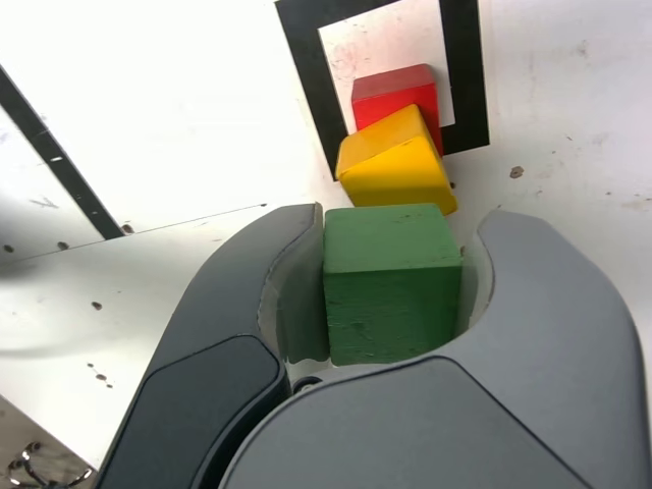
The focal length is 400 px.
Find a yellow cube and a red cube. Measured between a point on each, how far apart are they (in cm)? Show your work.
Yellow cube: at (395, 163), depth ≈ 16.2 cm
Red cube: at (395, 94), depth ≈ 18.5 cm
Offset in the image plane ≈ 3.8 cm
Depth offset = 18.5 - 16.2 = 2.3 cm
Distance = sqrt(offset in the image plane^2 + depth offset^2) = sqrt(3.8^2 + 2.3^2) = 4.4 cm
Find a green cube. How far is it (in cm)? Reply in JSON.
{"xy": [391, 281], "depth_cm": 10.7}
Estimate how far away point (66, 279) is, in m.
0.341
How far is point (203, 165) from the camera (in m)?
0.262
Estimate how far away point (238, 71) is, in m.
0.225
